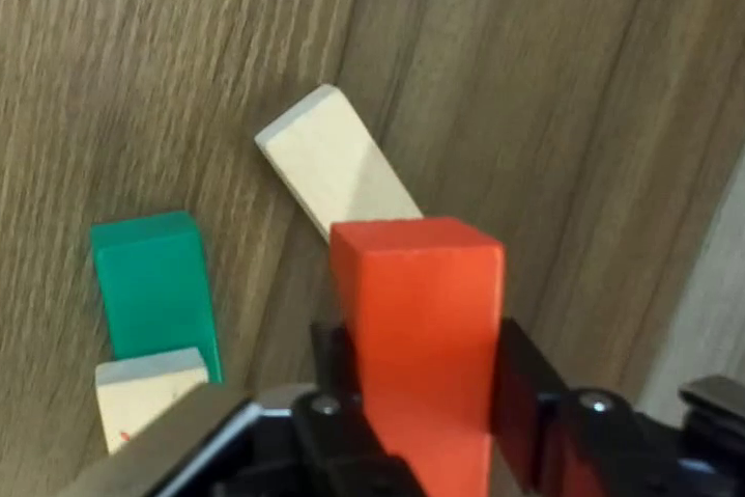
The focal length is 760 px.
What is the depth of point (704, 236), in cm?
29.1
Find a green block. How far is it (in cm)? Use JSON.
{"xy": [155, 287], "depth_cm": 20.7}
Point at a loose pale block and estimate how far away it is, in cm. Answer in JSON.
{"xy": [337, 154], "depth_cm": 22.6}
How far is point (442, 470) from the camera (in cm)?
16.3
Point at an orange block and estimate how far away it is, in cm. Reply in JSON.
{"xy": [430, 295], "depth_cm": 15.4}
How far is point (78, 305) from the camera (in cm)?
23.3
